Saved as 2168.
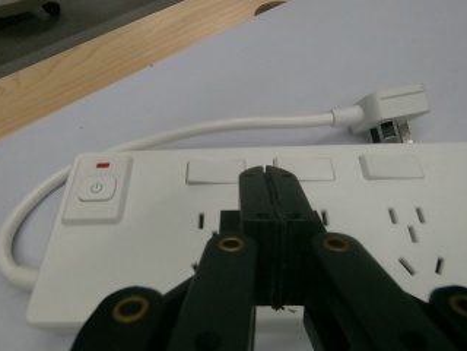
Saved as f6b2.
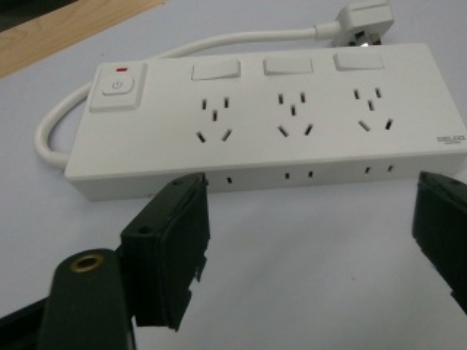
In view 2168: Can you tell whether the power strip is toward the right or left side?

right

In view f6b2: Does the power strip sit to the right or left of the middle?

right

